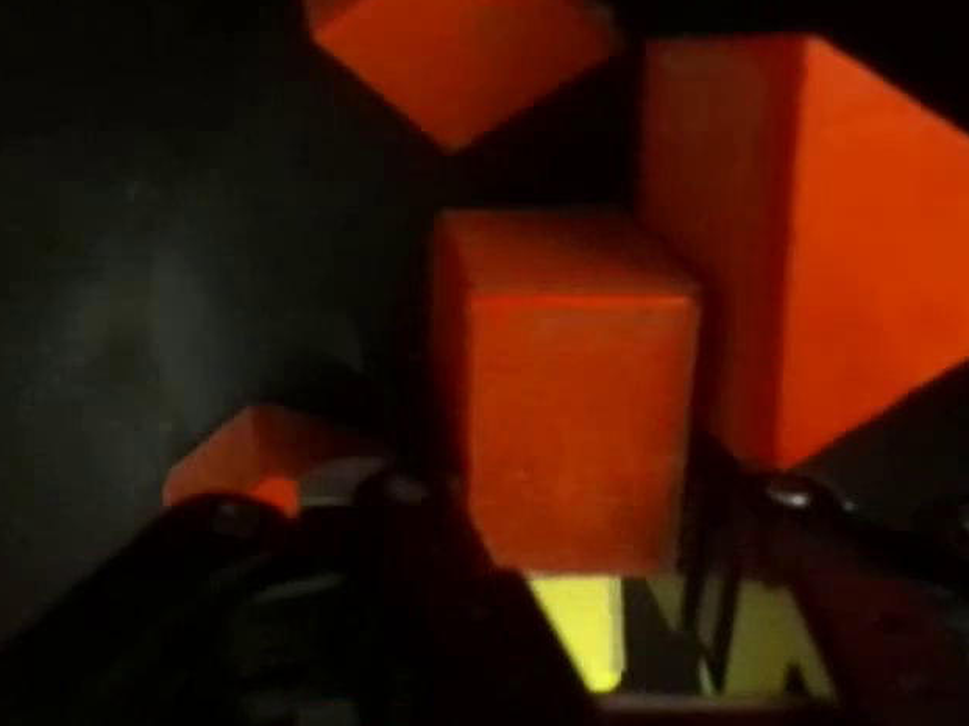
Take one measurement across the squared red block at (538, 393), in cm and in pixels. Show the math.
Physical size ≈ 3.0 cm
Opposite edges: (450, 393), (693, 393)
Size in the image = 693 - 450 = 243 px
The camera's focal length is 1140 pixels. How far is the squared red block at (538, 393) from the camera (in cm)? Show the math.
Distance = focal length · physical size / size in the image = 1140 · 3.0 / 243 = 14.1 cm
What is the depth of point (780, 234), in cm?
12.1
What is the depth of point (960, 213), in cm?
11.8
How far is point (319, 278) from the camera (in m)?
0.184
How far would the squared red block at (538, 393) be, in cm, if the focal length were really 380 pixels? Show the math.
Distance = focal length · physical size / size in the image = 380 · 3.0 / 243 = 4.7 cm
